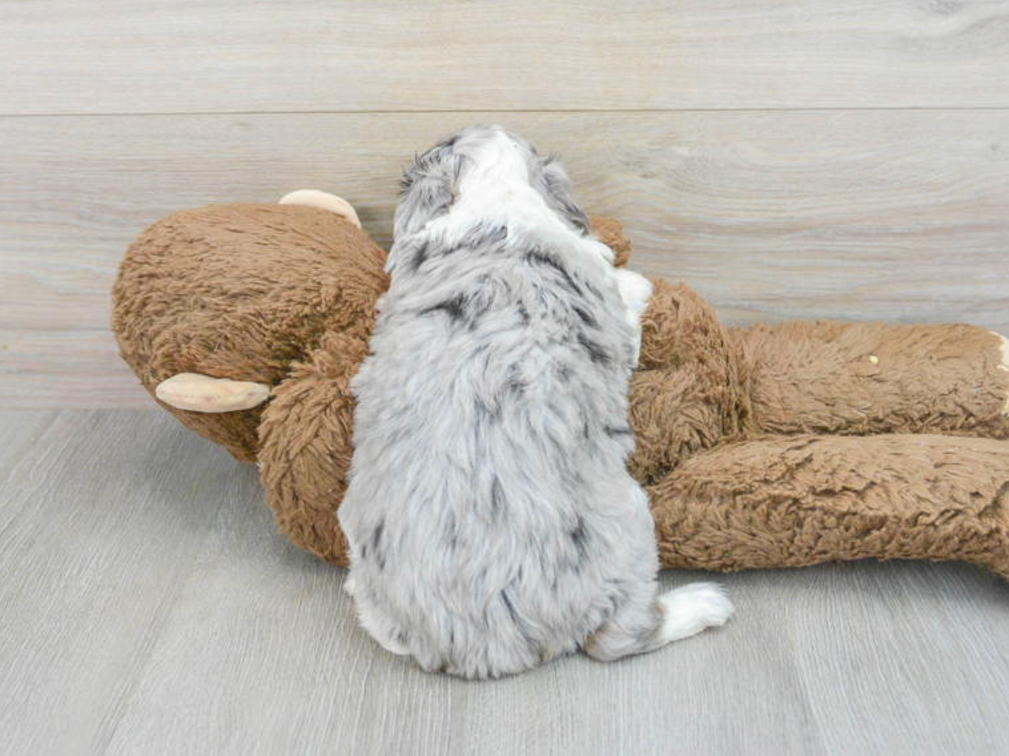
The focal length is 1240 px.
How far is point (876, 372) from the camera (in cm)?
70.9
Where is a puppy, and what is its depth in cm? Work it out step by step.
Location: (503, 431)
Edges: (479, 128), (523, 667)
Size in the image = √((523 - 479)² + (667 - 128)²) = 541 px
Real size ≈ 26.5 cm
Distance from the camera = focal length × real size / size in the image = 1240 × 26.5 / 541 = 60.7 cm
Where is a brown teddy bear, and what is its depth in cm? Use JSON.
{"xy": [696, 414], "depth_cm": 67.2}
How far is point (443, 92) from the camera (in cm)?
73.6
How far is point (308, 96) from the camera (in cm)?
74.1
